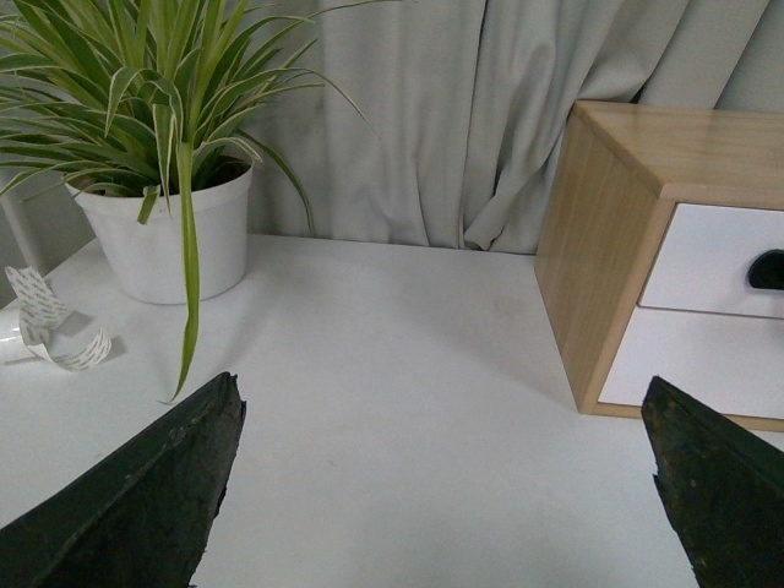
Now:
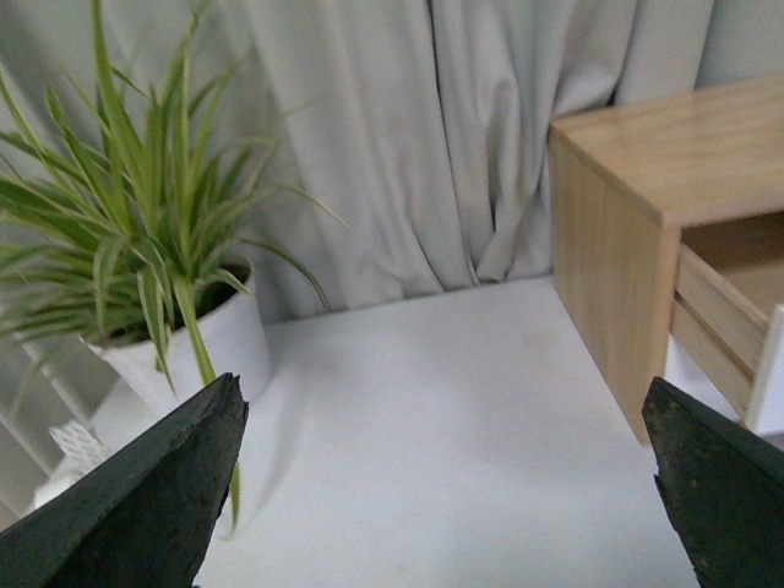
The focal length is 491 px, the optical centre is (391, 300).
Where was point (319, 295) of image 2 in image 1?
[307, 216]
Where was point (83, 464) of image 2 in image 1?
[33, 309]
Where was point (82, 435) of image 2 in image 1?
[37, 282]
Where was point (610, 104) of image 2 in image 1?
[634, 102]
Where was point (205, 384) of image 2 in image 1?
[184, 245]
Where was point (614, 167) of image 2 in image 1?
[627, 144]
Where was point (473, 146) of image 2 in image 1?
[497, 103]
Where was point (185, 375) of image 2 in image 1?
[164, 245]
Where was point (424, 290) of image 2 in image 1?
[409, 240]
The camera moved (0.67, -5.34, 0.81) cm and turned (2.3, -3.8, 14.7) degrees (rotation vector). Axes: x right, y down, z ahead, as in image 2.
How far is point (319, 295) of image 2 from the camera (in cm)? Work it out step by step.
In image 1: (307, 216)
Lens distortion: small
Corrected for the turn = (307, 216) rotated by (-2.3, 3.8, -14.7) degrees = (324, 256)
Parallax in y = 256 - 295 = -39 px
Pixels from centre = 256 - 300 = -44 px
Depth = (focal length * move down - pixels from centre * move ahead) / parallax = (491 * (-5.34) - (-44) * 0.81) / (-39) = (-2621.94 - (-35.64)) / (-39) = -2586.3 / (-39) = 66.3 cm
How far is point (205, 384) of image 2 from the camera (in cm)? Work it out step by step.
In image 1: (184, 245)
Lens distortion: small
Corrected for the turn = (184, 245) rotated by (-2.3, 3.8, -14.7) degrees = (217, 315)
Parallax in y = 315 - 384 = -69 px
Pixels from centre = 315 - 300 = 15 px
Depth = (focal length * move down - pixels from centre * move ahead) / parallax = (491 * (-5.34) - 15 * 0.81) / (-69) = (-2621.94 - 12.15) / (-69) = -2634.09 / (-69) = 38.2 cm
